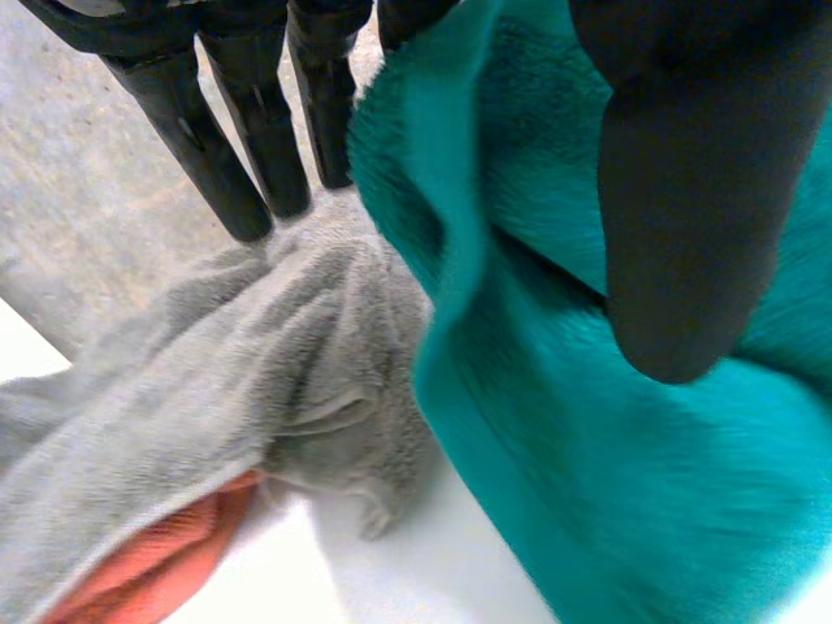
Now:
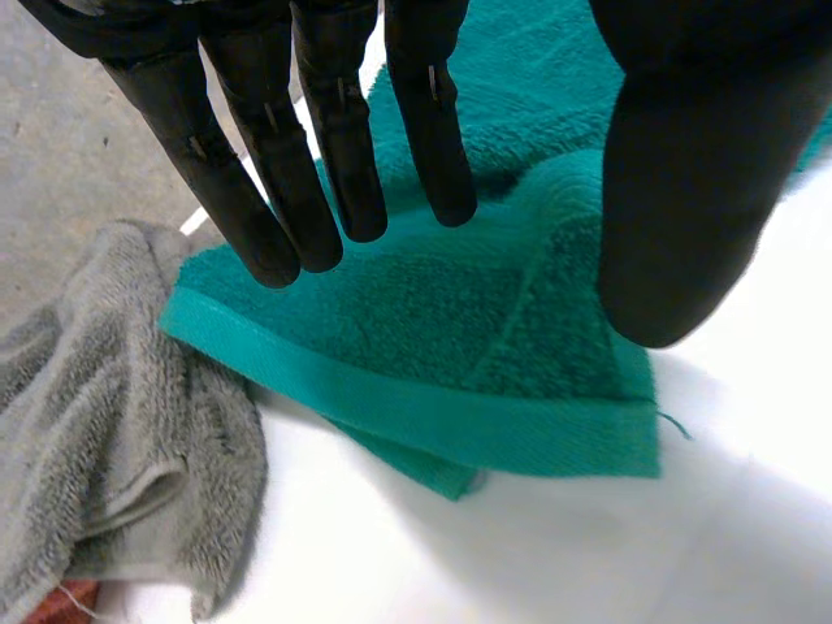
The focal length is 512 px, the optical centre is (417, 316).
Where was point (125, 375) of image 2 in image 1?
[338, 307]
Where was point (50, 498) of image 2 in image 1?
[270, 388]
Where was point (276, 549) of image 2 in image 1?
[454, 496]
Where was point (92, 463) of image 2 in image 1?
[299, 373]
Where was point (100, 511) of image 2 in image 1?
[291, 417]
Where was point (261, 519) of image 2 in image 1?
[440, 467]
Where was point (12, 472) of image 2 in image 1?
[223, 362]
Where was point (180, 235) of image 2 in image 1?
hidden
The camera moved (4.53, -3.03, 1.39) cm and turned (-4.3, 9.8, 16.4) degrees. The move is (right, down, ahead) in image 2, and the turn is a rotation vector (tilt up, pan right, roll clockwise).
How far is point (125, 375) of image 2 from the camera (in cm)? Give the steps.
In image 1: (338, 307)
Lens distortion: small
Corrected for the turn = (338, 307) rotated by (4.3, -9.8, -16.4) degrees = (241, 304)
Disparity in x = 241 - 125 = 116 px
Pixels from centre = 241 - 417 = -176 px
Depth = (focal length * move right - pixels from centre * move ahead) / disparity = (512 * 4.53 - (-176) * 1.39) / 116 = (2319.36 - (-244.64)) / 116 = 2564 / 116 = 22.1 cm
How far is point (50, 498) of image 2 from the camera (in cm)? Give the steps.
In image 1: (270, 388)
Lens distortion: small
Corrected for the turn = (270, 388) rotated by (4.3, -9.8, -16.4) degrees = (196, 406)
Disparity in x = 196 - 50 = 146 px
Pixels from centre = 196 - 417 = -221 px
Depth = (focal length * move right - pixels from centre * move ahead) / disparity = (512 * 4.53 - (-221) * 1.39) / 146 = (2319.36 - (-307.19)) / 146 = 2626.55 / 146 = 18.0 cm
